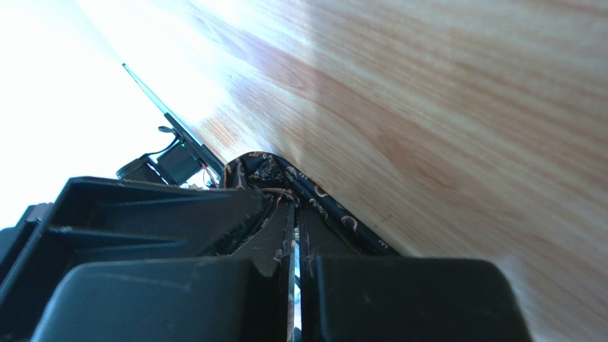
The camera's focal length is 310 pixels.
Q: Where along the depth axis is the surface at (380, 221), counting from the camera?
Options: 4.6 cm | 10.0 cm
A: 10.0 cm
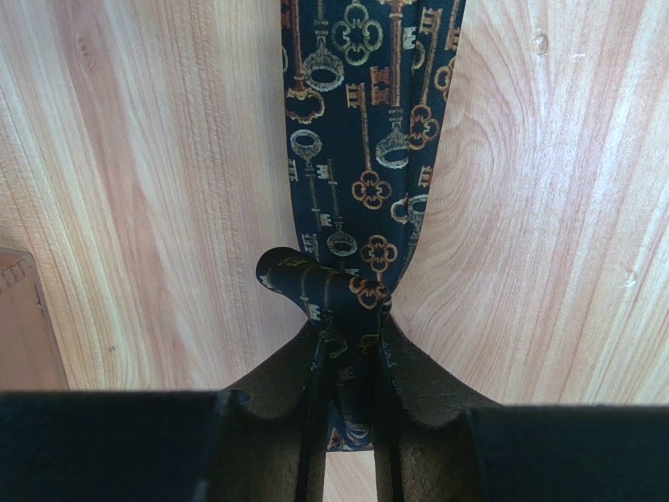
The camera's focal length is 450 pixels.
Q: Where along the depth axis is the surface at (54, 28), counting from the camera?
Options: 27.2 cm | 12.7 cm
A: 12.7 cm
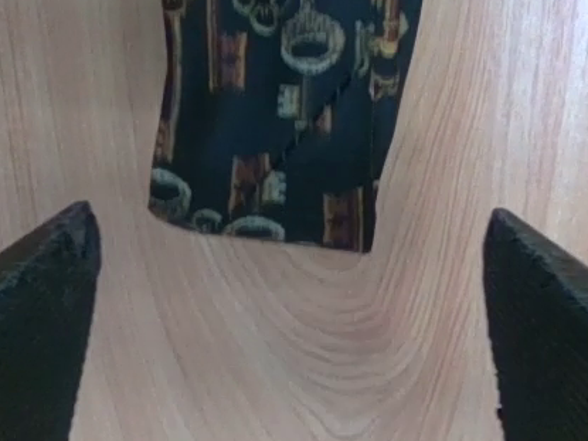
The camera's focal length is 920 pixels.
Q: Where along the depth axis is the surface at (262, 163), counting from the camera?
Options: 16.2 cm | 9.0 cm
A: 16.2 cm
